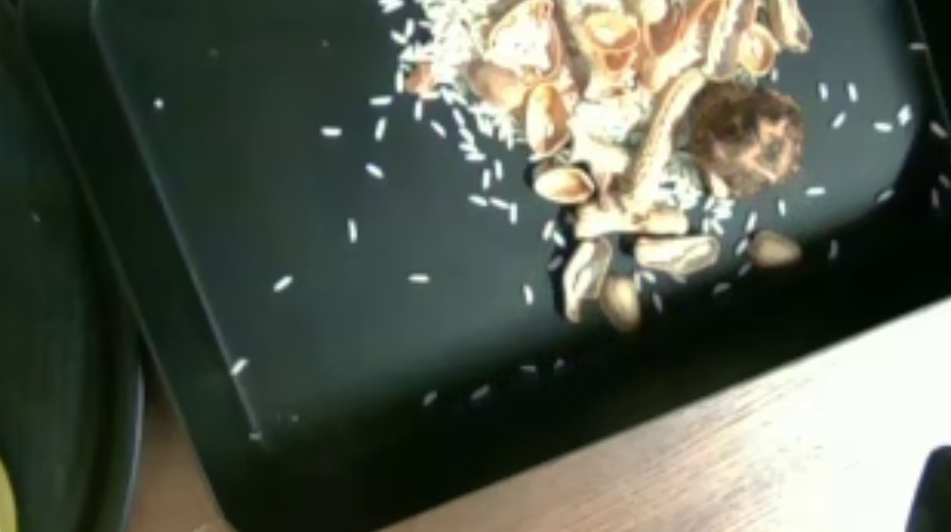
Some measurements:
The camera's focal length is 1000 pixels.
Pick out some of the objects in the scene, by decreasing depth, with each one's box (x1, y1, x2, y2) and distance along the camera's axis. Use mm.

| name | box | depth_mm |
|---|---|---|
| brown dried slice | [748, 231, 803, 271] | 325 |
| brown dried slice | [600, 274, 640, 332] | 322 |
| brown dried slice | [634, 234, 720, 280] | 321 |
| brown dried slice | [563, 237, 612, 323] | 320 |
| brown dried slice | [736, 22, 779, 77] | 317 |
| brown dried slice | [532, 166, 597, 206] | 316 |
| brown dried slice | [622, 68, 705, 209] | 314 |
| brown dried slice | [523, 83, 572, 160] | 312 |
| brown dried slice | [465, 62, 529, 114] | 310 |
| dried mushroom | [689, 83, 803, 197] | 296 |

